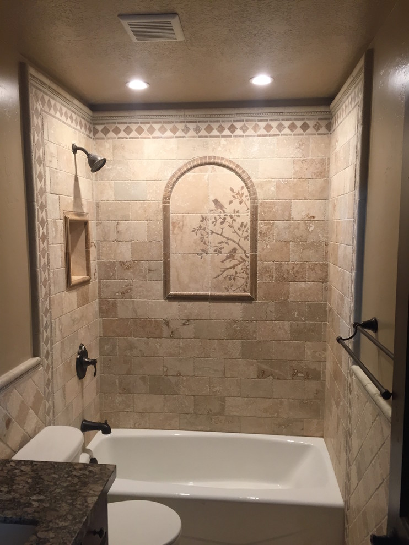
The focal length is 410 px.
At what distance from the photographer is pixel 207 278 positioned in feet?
9.45

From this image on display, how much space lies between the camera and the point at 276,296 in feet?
9.32

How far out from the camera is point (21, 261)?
1.97 metres

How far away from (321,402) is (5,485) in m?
2.17

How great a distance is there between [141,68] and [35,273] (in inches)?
47.5

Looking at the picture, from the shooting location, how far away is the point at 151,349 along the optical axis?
2967 millimetres

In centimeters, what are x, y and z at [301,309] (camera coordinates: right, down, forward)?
(67, 26, 284)

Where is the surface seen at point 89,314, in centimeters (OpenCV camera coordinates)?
(-79, 29, 281)

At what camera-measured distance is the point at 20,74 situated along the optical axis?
1.96 m

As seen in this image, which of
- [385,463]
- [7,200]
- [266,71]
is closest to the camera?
[385,463]

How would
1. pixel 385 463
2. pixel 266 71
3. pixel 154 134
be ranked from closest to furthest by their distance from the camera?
pixel 385 463
pixel 266 71
pixel 154 134

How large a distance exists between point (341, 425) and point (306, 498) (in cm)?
43

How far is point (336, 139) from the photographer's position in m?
2.56

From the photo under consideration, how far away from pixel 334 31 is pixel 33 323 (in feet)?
6.41

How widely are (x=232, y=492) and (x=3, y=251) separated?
172cm

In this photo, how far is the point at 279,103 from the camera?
2717mm

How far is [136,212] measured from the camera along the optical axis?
9.48 feet

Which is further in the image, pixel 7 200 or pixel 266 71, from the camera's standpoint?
pixel 266 71

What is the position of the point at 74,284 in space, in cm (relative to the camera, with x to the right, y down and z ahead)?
(-80, 7, 252)

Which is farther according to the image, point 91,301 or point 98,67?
point 91,301

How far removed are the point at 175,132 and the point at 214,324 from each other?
136cm

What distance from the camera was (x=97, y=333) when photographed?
9.78ft

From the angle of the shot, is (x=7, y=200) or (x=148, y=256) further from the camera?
(x=148, y=256)
